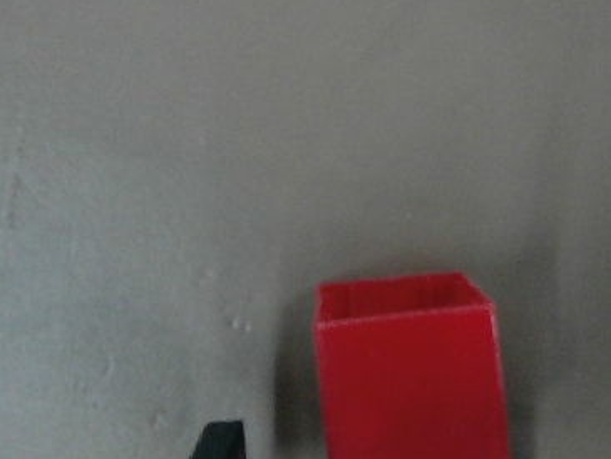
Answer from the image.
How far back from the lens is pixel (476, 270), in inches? Around 6.4 in.
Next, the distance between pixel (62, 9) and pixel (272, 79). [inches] My estimate is 1.7 in.
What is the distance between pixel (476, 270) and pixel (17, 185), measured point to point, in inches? About 3.7 in, straight-line.
